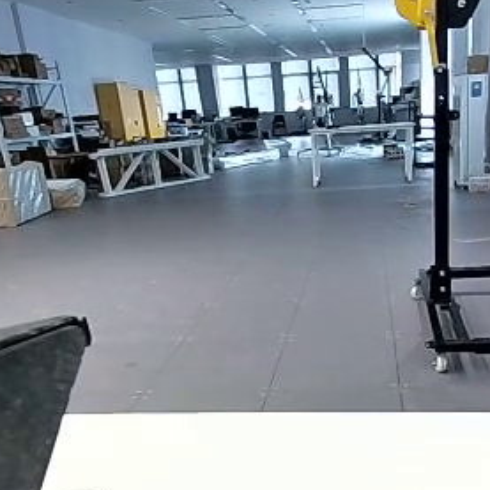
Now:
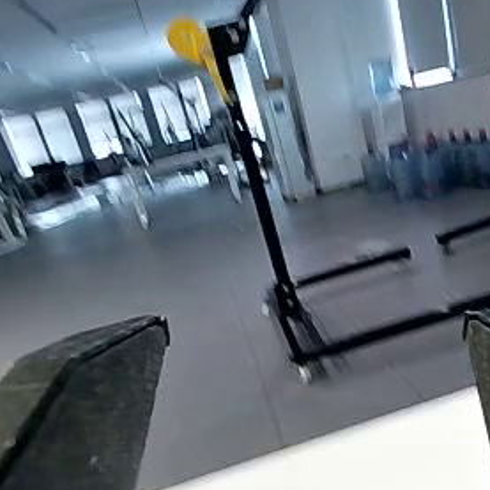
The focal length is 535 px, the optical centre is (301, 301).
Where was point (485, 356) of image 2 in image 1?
on the gripper
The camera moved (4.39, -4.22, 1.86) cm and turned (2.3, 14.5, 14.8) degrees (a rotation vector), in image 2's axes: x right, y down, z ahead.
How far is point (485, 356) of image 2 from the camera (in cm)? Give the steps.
In image 1: it moves with the camera, so can't triangulate
Estimated depth ≈ 9.1 cm
